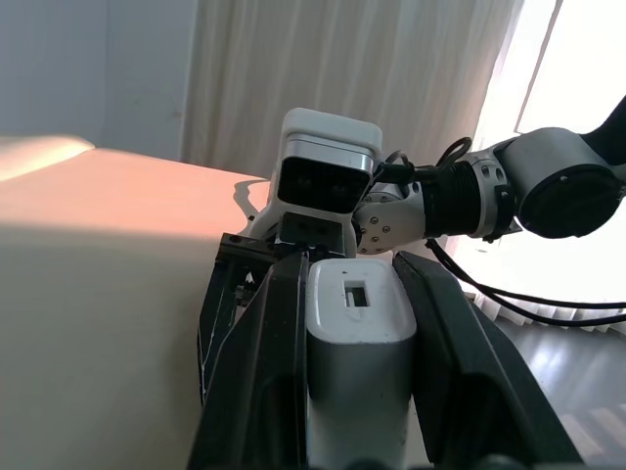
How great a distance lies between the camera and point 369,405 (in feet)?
0.248

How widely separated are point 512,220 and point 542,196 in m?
0.030

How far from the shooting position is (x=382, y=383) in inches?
2.87

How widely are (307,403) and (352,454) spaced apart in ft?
0.083

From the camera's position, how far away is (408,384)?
7.5 cm

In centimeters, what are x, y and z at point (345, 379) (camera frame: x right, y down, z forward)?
(0.6, 2.7, 7.2)

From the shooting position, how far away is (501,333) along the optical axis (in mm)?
65

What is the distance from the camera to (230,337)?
0.221 ft

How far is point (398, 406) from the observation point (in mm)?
76

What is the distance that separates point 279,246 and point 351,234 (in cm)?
4.3

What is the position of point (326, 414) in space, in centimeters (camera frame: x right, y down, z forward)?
(0.2, 3.5, 7.6)

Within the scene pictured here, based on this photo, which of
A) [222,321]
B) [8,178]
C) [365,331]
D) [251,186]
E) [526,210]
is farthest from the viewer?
[251,186]

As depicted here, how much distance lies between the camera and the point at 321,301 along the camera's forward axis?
0.259 ft

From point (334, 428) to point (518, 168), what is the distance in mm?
246

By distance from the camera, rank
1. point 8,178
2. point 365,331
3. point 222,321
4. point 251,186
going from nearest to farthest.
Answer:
point 365,331 → point 222,321 → point 8,178 → point 251,186

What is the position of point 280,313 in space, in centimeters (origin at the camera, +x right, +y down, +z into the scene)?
(-0.6, 1.3, 6.9)

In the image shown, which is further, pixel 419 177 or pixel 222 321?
pixel 419 177

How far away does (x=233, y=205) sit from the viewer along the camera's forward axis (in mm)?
466

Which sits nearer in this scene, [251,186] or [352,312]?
[352,312]

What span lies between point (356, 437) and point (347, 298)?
0.029 meters

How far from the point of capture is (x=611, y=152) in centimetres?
24.8

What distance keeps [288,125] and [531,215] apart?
0.182 meters

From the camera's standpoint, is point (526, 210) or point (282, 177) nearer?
point (282, 177)
